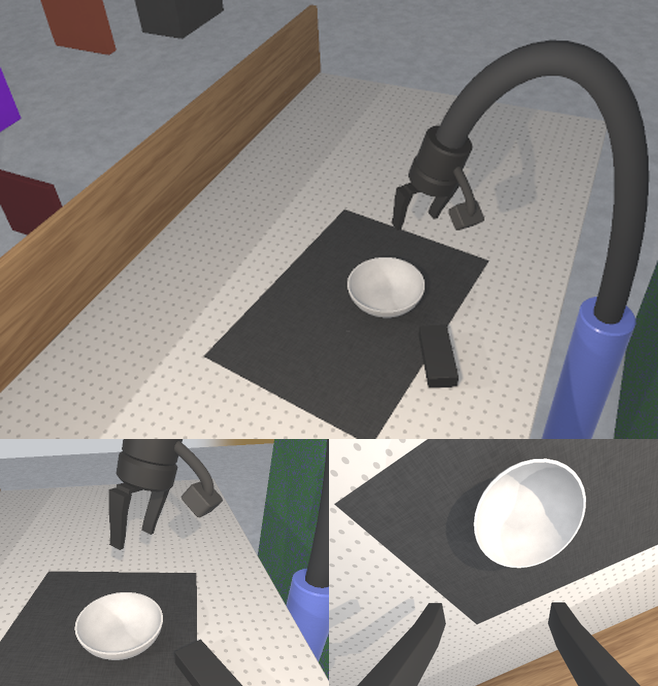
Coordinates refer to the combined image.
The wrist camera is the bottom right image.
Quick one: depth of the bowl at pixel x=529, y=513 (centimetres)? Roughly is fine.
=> 24 centimetres
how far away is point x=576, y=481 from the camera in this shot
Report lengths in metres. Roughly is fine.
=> 0.19 metres
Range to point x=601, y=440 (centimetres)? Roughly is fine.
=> 20 centimetres
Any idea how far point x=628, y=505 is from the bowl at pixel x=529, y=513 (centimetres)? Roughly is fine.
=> 16 centimetres
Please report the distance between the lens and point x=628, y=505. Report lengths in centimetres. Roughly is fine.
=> 26 centimetres
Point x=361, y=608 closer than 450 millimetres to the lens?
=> Yes
